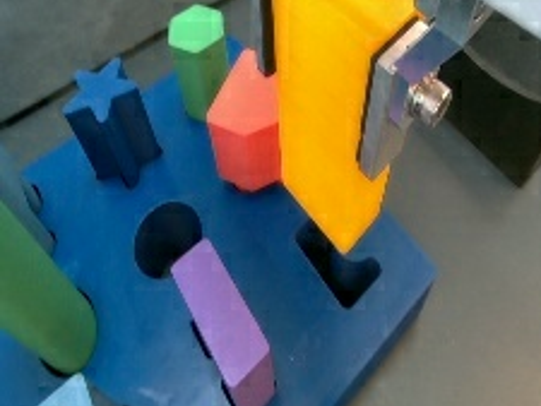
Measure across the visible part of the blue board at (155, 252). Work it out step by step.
Actual span ≈ 24.2 cm
Opposite edges: (42, 161), (343, 404)
Apparent span = √((343 − 42)² + (404 − 161)²) = 387 px
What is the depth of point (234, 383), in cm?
15.1
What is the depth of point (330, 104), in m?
0.134
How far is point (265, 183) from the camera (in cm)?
24.2
